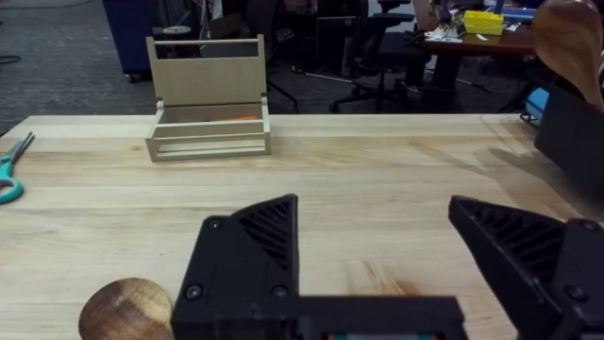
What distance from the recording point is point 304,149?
0.559 metres

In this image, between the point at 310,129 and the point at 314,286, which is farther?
the point at 310,129

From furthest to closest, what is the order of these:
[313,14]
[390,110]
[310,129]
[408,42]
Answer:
[313,14]
[390,110]
[408,42]
[310,129]

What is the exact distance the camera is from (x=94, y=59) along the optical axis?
357.0 cm

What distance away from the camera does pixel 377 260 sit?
375 millimetres

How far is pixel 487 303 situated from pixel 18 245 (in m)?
0.507

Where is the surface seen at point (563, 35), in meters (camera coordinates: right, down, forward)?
(0.306, -0.160, 0.397)

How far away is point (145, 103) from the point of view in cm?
271.6

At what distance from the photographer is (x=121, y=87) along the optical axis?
117.09 inches

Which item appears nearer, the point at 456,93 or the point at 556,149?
the point at 556,149

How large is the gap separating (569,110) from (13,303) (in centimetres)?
65.8

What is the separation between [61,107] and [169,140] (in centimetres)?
269.0

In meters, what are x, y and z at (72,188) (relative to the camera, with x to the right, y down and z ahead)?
(-0.316, 0.021, 0.477)

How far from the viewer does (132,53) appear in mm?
2973

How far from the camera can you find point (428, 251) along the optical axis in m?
0.385

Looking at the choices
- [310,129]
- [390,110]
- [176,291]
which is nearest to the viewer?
[176,291]

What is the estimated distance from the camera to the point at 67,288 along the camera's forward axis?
1.131ft

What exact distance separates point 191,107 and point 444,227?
0.450m

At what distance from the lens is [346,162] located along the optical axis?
1.735 feet

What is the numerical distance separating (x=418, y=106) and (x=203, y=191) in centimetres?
262.3

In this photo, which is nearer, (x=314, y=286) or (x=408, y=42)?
(x=314, y=286)

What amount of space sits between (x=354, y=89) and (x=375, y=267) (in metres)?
2.797

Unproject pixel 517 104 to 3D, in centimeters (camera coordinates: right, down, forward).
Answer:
(153.3, -48.5, 241.1)
